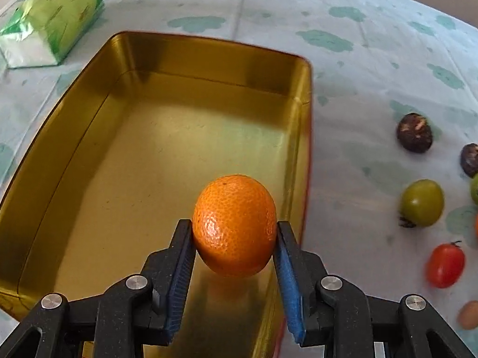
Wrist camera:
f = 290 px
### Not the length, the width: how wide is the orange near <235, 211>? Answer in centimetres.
approx. 3.2 cm

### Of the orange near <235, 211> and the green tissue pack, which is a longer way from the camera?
the green tissue pack

